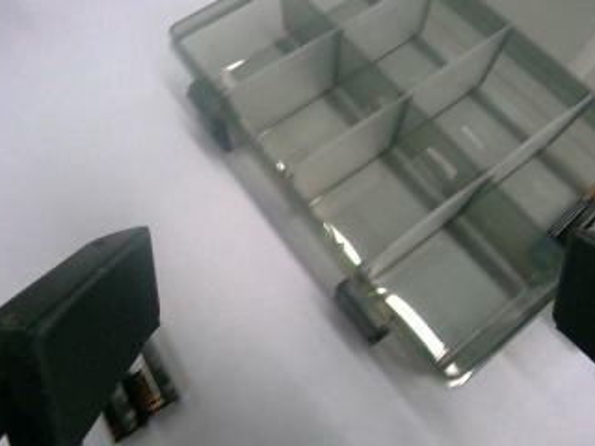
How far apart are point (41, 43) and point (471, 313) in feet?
0.930

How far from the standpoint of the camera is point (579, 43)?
0.733 feet

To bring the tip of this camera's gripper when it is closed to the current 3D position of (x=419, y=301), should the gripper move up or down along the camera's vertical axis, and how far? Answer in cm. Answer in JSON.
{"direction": "down", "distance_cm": 2.9}

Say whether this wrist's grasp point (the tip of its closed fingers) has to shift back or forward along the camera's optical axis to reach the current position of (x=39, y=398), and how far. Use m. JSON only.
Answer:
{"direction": "back", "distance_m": 0.054}

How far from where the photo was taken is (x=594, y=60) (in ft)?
0.719

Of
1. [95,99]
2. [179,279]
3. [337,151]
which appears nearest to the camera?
[337,151]

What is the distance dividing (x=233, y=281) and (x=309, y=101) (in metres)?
0.105

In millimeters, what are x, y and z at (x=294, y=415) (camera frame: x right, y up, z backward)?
(-1, -80, -168)

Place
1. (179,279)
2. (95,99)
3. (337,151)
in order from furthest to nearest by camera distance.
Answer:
(95,99) → (179,279) → (337,151)

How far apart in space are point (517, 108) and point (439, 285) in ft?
0.355

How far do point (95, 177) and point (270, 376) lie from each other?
135 millimetres

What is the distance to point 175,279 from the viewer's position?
0.630 ft

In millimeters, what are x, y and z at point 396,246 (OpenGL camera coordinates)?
(37, -9, -147)

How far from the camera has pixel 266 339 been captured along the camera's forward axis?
18.0 cm

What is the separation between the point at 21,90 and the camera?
0.237 m

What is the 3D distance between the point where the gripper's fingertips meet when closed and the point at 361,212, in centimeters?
8.7

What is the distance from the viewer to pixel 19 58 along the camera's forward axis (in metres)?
0.245

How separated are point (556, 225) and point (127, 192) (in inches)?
8.18

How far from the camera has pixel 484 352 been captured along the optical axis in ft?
0.452

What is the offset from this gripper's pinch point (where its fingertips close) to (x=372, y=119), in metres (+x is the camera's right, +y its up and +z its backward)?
(0.018, 0.050, -0.057)

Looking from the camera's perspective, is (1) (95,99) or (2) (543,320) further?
(1) (95,99)

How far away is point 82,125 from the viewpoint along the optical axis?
0.741 ft

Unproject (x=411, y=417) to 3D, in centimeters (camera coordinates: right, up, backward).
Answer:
(4.8, -8.1, -16.5)

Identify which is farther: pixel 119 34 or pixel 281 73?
pixel 119 34

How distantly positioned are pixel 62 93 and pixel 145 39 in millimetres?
57

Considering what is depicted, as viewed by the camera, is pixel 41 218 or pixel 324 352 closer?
pixel 324 352

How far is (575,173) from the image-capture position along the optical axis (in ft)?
0.642
